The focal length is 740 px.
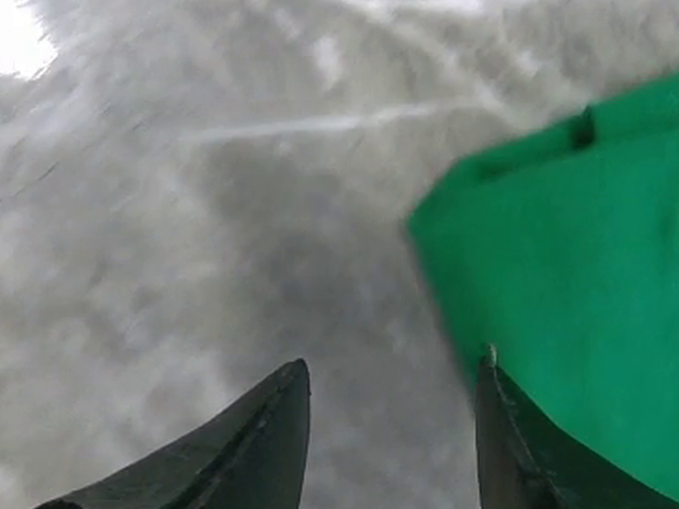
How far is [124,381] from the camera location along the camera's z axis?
0.521ft

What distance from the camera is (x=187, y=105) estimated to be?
0.14 meters

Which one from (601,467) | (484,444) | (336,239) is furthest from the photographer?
(336,239)

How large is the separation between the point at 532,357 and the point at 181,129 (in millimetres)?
85

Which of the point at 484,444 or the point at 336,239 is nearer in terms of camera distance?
the point at 484,444

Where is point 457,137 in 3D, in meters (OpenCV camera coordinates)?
(0.024, -0.024, 0.150)

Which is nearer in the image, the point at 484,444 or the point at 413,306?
the point at 484,444

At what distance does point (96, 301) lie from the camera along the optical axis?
15.3 centimetres

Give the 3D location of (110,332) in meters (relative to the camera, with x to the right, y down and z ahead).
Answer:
(-0.047, 0.016, 0.155)

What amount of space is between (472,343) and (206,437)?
72mm

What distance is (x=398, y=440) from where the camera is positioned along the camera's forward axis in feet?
0.56

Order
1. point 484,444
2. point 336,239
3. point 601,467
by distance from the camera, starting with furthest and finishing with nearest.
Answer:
point 336,239 → point 484,444 → point 601,467

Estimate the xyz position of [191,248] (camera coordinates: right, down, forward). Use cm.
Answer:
(-2.9, -0.1, 15.1)

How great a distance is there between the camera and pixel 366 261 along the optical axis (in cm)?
15.6

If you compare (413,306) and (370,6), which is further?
(413,306)

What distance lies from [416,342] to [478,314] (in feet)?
0.06

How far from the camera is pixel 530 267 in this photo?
5.87 inches

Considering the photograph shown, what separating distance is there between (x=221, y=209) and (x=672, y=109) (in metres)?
0.09

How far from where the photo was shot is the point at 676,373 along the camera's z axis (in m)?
0.15

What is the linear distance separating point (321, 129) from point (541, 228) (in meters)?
0.05

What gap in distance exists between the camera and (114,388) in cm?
15.9

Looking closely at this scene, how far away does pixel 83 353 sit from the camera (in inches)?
6.13

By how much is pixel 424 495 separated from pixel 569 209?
0.08m
